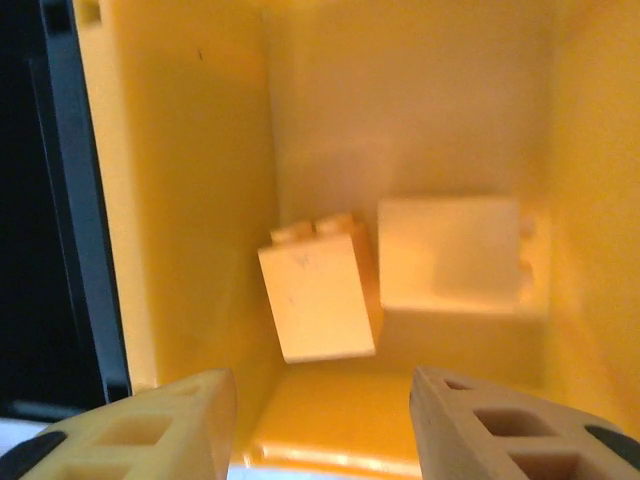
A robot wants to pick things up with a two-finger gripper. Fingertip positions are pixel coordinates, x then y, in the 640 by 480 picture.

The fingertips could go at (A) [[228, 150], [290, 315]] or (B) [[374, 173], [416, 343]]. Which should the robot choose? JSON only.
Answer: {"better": "B", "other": "finger_hits_object"}

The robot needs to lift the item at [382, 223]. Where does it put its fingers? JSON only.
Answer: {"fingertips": [[365, 168], [418, 348]]}

